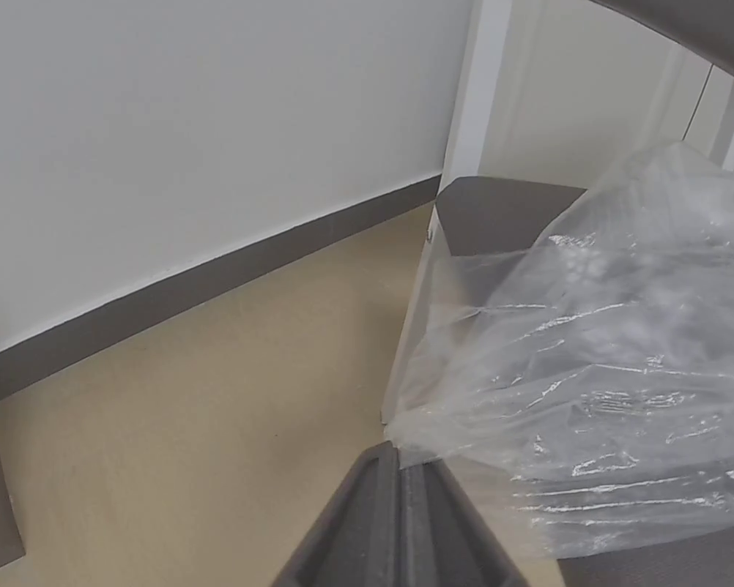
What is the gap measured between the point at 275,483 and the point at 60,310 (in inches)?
17.59

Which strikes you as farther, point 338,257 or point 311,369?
point 338,257

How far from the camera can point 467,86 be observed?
268 mm

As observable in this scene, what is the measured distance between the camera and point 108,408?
551 millimetres

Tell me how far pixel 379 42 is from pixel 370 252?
0.492 m

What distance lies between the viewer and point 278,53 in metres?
0.570

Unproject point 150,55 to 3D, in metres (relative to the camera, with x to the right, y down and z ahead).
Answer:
(-0.315, -0.328, 0.438)

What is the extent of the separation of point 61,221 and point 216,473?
0.433m

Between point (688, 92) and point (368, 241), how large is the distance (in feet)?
2.565

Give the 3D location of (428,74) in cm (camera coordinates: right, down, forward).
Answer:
(15.1, -55.2, 85.3)

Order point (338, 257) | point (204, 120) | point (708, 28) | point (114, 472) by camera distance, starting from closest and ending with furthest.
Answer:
point (708, 28) < point (114, 472) < point (204, 120) < point (338, 257)

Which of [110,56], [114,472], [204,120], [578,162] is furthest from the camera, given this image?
[578,162]

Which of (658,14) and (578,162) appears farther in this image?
(578,162)

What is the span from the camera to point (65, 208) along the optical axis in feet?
1.546

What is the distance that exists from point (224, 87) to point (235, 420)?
20.94 inches

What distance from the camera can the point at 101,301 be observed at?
58.8 centimetres

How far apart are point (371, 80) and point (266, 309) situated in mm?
536

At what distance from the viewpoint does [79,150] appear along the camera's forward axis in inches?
17.43

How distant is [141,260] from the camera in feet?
2.008

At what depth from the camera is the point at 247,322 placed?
73.1 centimetres

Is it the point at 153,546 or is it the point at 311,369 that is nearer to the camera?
the point at 153,546

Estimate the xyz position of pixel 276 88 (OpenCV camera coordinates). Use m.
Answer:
(-0.166, -0.360, 0.610)

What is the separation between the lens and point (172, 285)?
2.222ft
